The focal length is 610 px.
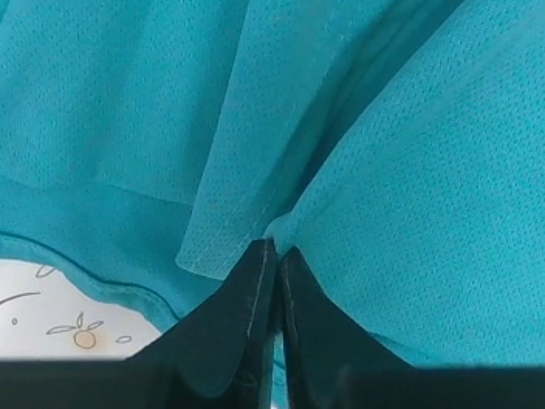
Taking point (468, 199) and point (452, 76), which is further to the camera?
point (468, 199)

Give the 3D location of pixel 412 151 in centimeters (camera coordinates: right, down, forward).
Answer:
(3.6, -1.4, 15.3)

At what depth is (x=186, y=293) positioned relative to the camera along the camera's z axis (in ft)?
0.608

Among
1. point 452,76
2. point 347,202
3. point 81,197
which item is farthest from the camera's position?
point 81,197

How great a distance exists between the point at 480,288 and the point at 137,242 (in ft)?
0.330

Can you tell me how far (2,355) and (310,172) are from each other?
0.139m

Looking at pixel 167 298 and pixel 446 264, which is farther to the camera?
pixel 167 298

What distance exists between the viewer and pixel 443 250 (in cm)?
16.5

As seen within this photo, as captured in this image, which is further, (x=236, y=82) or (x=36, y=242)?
(x=36, y=242)

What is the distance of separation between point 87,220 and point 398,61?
4.04 inches

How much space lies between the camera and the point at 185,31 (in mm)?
157

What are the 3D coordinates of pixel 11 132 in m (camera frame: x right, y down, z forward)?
(-0.074, -0.020, 0.171)

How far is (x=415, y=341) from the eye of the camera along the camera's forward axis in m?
0.175

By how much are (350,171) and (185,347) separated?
0.252ft

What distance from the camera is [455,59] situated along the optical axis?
0.135 m

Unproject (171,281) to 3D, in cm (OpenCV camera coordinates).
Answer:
(-3.1, 2.3, 18.5)

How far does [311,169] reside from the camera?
0.169m

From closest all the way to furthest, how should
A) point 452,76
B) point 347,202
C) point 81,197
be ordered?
point 452,76 < point 347,202 < point 81,197

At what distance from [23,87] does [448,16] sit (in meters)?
0.114

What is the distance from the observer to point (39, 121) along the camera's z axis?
0.553ft

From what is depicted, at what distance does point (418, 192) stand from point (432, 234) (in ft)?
0.043

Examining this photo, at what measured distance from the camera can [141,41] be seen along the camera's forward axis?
0.525 feet

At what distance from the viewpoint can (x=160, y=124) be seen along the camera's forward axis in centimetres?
16.9
